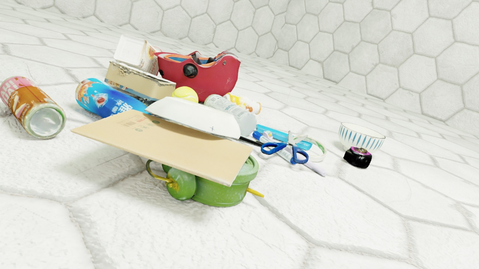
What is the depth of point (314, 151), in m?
0.77
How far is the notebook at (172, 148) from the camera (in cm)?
47.1
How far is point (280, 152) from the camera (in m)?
0.74
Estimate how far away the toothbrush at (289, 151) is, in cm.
74.0
